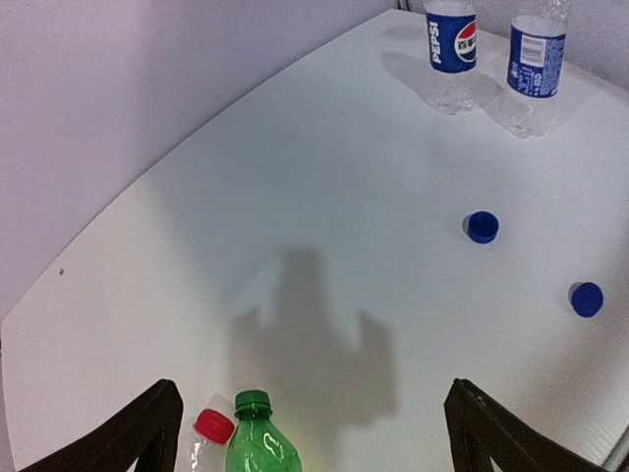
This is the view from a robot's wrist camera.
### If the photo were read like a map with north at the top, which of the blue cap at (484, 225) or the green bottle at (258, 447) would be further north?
The blue cap

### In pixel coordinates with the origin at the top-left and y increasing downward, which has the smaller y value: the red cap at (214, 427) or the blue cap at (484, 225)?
The blue cap

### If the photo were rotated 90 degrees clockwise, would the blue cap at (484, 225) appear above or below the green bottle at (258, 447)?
Below

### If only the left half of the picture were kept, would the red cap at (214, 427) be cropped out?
No

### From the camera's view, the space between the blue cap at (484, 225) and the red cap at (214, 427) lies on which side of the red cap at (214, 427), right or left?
Right

